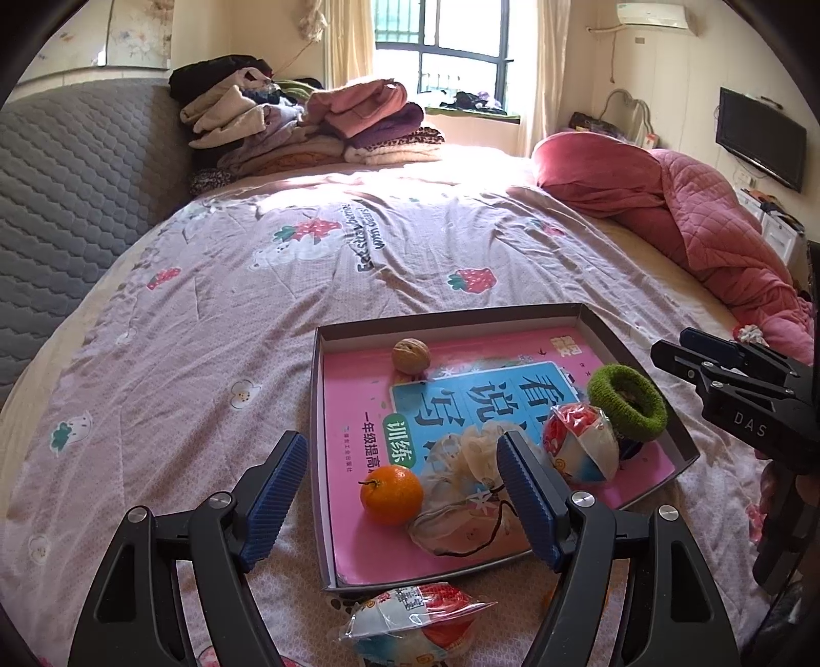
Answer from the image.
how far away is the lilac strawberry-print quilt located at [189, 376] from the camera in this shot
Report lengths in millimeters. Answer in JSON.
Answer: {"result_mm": 268}
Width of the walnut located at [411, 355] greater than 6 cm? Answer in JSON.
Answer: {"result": false}
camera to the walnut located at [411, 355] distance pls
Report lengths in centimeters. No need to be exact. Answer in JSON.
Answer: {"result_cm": 27}
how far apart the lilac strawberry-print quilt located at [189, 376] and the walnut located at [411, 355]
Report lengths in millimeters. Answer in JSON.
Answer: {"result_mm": 226}
